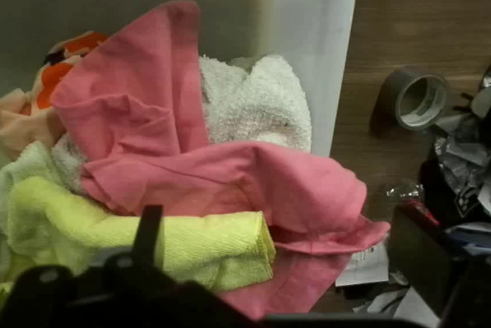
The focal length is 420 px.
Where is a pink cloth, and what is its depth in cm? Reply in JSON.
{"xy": [126, 100], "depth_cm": 26.2}
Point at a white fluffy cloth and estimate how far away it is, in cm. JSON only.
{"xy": [255, 101], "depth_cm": 26.6}
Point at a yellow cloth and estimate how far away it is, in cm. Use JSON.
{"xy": [218, 245], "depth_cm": 25.2}
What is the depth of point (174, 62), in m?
0.275
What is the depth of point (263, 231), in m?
0.280
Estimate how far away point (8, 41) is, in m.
0.309
